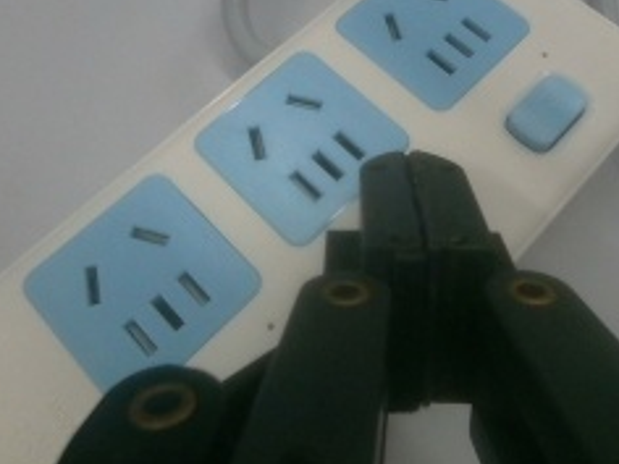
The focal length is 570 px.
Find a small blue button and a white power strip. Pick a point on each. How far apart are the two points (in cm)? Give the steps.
Small blue button: pixel (552, 106), depth: about 12.4 cm
White power strip: pixel (460, 64), depth: about 12.9 cm
Difference across the image: about 2.2 cm
Depth difference = 12.9 - 12.4 = 0.5 cm
Straight-line distance = sqrt(difference across the image^2 + depth difference^2) = sqrt(2.2^2 + 0.5^2) = 2.3 cm
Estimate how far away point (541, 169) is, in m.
0.12
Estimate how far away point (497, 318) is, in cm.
6.7
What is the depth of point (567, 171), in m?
0.12
